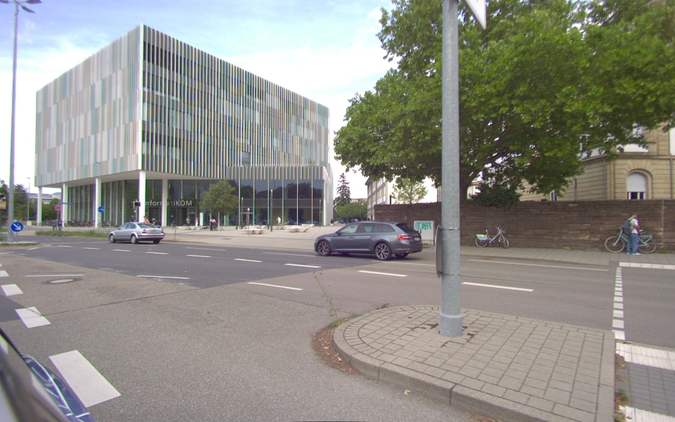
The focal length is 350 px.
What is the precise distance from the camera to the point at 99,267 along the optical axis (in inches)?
429

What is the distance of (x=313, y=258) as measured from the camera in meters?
14.4

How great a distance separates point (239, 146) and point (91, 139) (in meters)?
23.7

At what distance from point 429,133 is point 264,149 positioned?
56195 mm

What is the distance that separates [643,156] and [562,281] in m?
25.0

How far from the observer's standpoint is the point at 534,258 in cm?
1398

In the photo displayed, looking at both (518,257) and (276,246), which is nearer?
(518,257)

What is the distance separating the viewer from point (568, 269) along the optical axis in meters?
10.9

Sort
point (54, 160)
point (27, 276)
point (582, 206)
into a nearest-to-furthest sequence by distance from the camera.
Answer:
point (27, 276) < point (582, 206) < point (54, 160)

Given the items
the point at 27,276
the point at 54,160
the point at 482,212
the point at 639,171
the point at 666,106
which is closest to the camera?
the point at 27,276

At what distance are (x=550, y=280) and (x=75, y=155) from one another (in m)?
73.8

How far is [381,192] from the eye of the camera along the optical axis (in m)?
61.8

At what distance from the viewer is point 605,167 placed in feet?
86.2

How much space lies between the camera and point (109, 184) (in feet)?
208

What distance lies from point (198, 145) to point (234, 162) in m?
7.43

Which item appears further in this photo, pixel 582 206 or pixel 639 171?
pixel 639 171

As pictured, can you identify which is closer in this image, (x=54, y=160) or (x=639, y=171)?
(x=639, y=171)

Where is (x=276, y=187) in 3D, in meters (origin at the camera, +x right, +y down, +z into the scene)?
(-9.58, -3.71, 60.08)

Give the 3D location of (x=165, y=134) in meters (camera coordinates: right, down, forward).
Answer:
(-24.45, -10.72, 51.56)

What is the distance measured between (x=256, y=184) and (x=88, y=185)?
33.4 meters

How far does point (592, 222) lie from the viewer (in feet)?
53.2

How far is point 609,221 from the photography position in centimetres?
1585

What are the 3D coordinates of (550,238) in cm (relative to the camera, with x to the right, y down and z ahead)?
(1060, 136, 1701)
